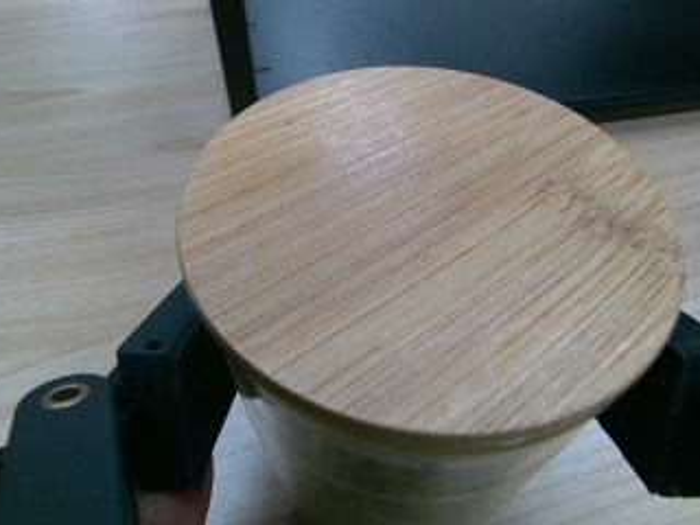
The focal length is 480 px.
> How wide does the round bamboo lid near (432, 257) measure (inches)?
2.6
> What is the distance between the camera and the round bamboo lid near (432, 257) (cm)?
6.2
